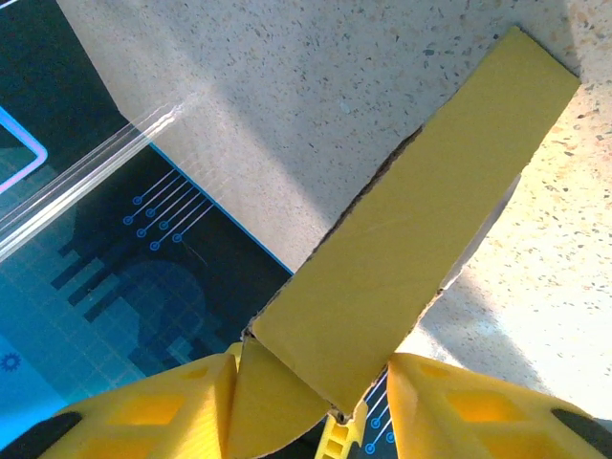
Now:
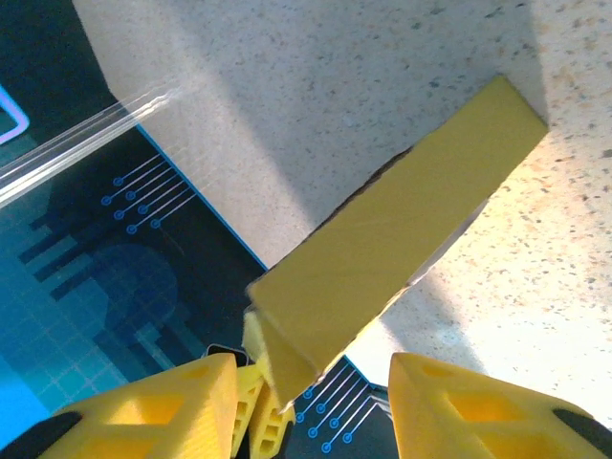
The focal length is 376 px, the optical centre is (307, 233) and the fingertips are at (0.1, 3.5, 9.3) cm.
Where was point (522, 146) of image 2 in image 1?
[544, 107]
